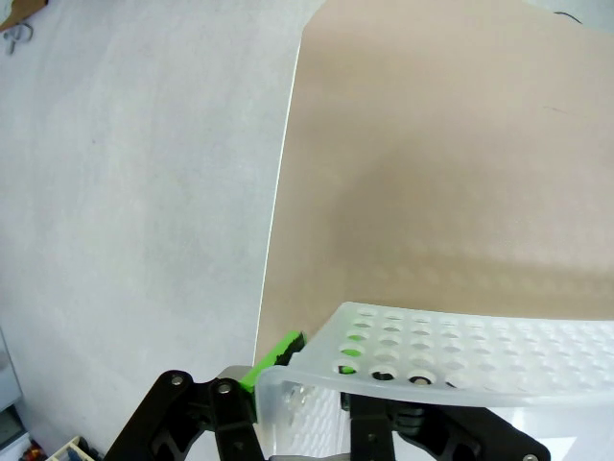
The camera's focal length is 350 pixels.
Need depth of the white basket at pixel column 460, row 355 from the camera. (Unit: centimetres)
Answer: 10.5 centimetres.
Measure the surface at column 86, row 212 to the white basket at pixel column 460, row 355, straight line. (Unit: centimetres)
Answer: 173.4 centimetres.
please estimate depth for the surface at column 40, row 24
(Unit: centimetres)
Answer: 131.6 centimetres.
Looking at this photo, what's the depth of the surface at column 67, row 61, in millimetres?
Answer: 1292 millimetres.
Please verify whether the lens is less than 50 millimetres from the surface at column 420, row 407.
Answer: No.
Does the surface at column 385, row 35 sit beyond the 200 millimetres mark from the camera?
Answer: No.
